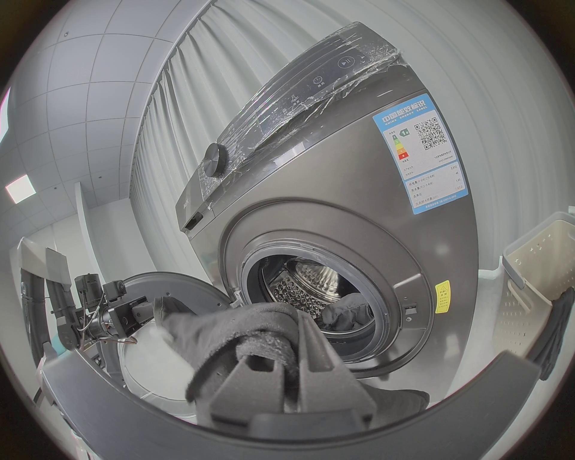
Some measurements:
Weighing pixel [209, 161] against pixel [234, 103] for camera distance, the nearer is pixel [209, 161].
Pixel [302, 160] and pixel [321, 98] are 0.072 metres apart.
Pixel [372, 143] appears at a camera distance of 0.132 metres.
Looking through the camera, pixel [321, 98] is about 0.129 metres away.
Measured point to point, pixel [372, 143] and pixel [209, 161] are 0.246 metres apart.
